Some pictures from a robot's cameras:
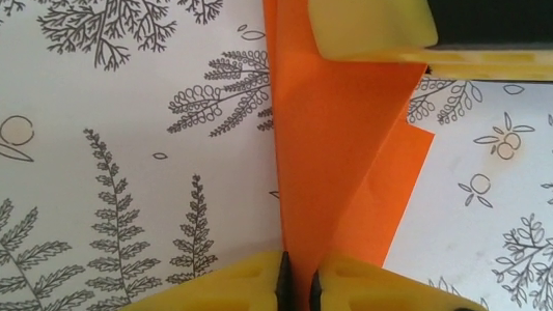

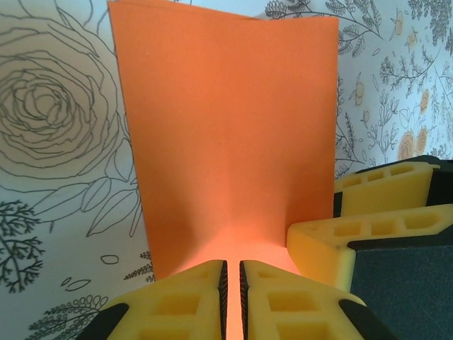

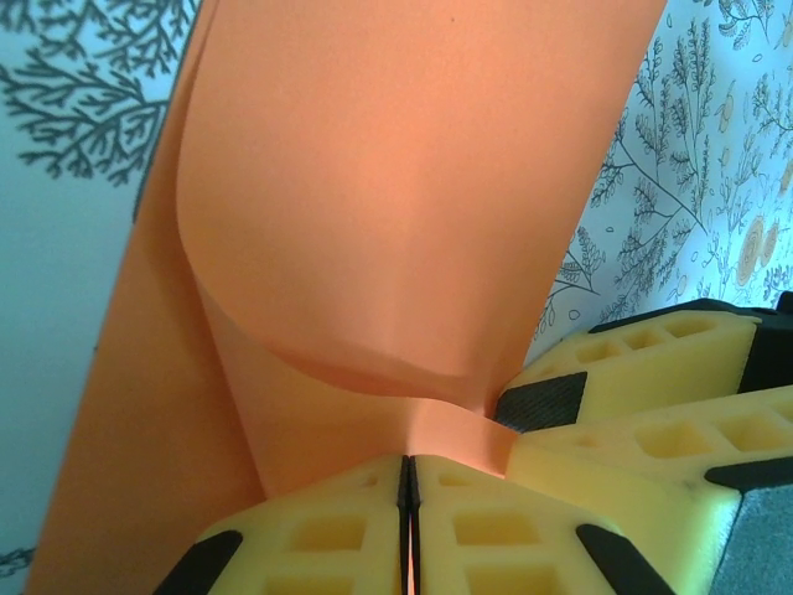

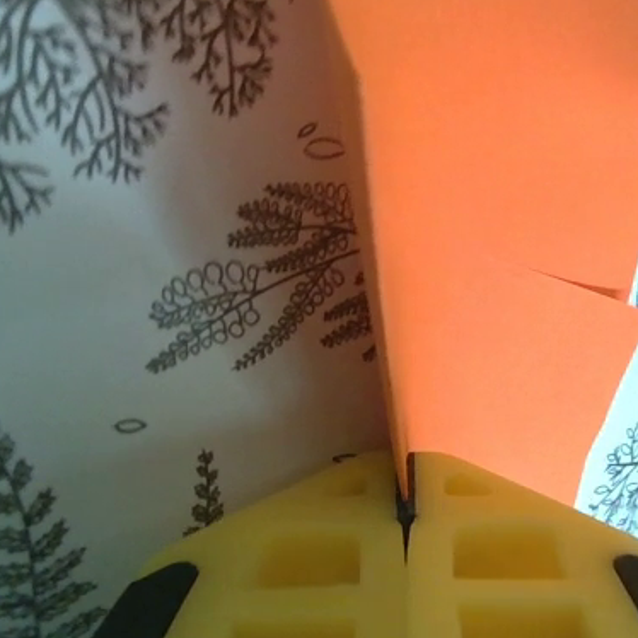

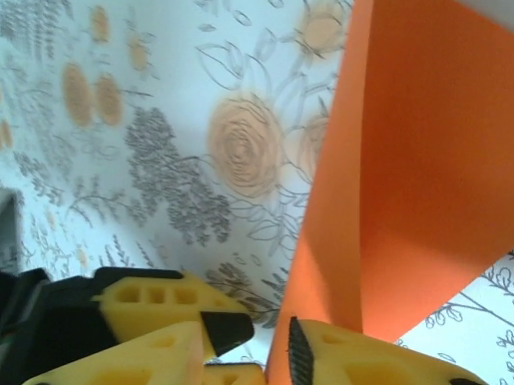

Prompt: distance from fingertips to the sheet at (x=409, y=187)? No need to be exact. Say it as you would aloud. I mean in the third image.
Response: five centimetres

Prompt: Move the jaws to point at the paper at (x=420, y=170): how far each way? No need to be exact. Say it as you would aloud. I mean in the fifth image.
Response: right by five centimetres, then up by three centimetres

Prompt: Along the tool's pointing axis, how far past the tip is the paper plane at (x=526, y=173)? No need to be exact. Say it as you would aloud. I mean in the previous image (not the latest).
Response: three centimetres

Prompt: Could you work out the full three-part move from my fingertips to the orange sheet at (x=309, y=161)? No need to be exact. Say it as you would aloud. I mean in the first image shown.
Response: right by zero centimetres, then up by two centimetres, then forward by one centimetre

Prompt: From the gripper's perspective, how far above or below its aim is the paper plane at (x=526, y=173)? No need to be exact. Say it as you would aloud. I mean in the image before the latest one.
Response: up by four centimetres

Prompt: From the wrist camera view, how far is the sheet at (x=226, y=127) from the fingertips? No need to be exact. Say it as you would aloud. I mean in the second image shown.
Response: five centimetres

